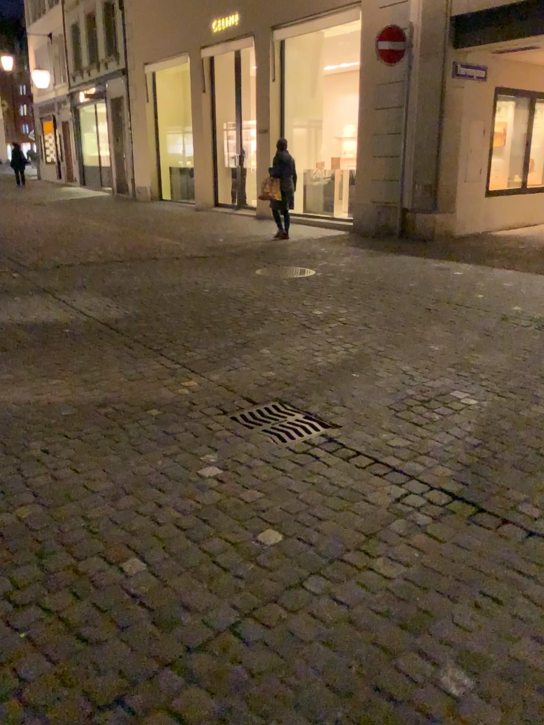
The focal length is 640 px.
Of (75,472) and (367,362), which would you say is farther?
(367,362)

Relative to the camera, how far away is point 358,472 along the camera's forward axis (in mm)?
2825

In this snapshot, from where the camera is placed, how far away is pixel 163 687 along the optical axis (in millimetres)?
1641

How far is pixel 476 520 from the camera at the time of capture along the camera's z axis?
8.00 ft

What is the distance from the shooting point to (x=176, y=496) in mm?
2604

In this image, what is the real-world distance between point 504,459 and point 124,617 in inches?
71.6

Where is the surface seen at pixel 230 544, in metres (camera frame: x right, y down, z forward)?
(-0.15, 0.64, 2.27)

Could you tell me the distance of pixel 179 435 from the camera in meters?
3.20

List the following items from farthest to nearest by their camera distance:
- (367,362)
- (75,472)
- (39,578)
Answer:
(367,362) > (75,472) > (39,578)

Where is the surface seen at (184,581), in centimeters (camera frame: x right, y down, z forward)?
(-28, 70, 206)

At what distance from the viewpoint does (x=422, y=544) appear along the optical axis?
7.48ft

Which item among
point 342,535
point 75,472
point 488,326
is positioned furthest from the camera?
point 488,326

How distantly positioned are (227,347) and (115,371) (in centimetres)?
86

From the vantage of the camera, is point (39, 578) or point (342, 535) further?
point (342, 535)

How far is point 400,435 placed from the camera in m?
3.18

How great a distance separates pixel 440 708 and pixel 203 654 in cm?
62

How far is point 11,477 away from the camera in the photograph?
2738 millimetres

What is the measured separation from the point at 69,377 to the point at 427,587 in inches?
105

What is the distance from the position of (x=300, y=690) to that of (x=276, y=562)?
56 centimetres

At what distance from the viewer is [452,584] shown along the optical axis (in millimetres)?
2060

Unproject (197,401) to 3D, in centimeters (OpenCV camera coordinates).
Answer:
(-42, 22, 363)

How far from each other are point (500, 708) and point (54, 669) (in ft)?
3.72
